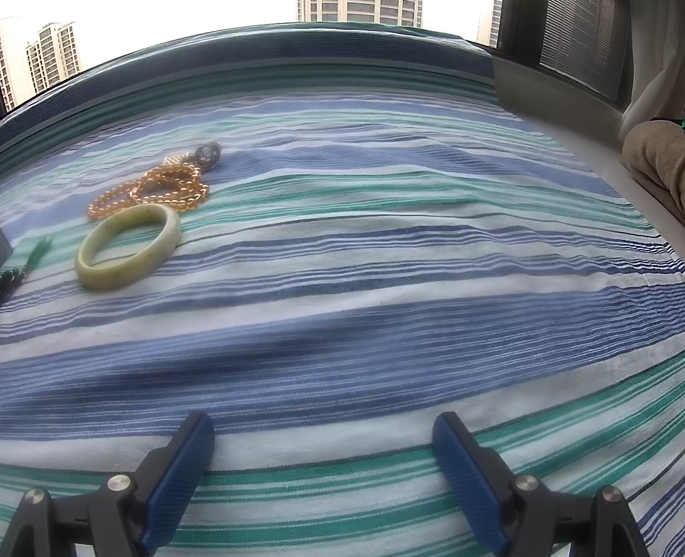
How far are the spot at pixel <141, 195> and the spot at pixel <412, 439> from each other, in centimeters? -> 26.4 cm
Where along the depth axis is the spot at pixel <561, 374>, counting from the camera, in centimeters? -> Depth: 13.2 cm.
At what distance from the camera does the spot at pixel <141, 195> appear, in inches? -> Looks like 9.2 in.
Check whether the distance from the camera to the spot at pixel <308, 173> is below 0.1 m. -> no
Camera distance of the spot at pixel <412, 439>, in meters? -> It's about 0.110 m away.
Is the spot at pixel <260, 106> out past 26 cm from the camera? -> yes
